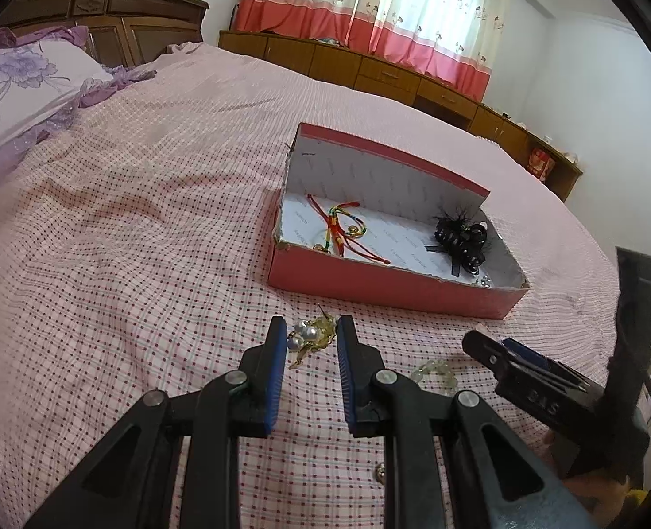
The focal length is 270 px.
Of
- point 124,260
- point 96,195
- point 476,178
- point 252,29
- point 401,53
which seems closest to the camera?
point 124,260

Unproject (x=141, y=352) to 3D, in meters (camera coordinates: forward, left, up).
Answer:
(0.124, 0.105, -0.052)

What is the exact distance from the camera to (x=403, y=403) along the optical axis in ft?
0.209

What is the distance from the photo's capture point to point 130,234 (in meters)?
0.198

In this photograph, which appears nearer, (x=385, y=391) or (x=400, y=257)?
(x=385, y=391)

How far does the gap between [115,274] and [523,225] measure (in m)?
0.680

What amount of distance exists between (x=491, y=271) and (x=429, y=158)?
0.377m

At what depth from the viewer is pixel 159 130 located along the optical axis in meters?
0.341

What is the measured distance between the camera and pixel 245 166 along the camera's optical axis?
0.313 m

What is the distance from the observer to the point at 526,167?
1.788 m

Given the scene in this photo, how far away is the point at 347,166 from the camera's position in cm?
30.6

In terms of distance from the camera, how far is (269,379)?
0.075m

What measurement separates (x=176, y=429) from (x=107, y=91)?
594 millimetres

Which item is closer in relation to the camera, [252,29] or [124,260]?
[124,260]

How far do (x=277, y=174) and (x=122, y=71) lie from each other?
603mm

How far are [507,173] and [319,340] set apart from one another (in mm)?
1036

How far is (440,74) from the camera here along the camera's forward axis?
1.973 meters

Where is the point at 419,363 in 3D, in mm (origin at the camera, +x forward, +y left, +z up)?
(190, -72, -75)

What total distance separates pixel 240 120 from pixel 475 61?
265.3 centimetres

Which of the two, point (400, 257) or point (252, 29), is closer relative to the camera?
point (400, 257)

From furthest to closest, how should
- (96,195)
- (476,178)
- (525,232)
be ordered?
(476,178) > (525,232) > (96,195)

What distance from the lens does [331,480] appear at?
0.114 meters

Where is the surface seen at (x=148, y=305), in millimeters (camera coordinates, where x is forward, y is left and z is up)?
(148, 114, -27)
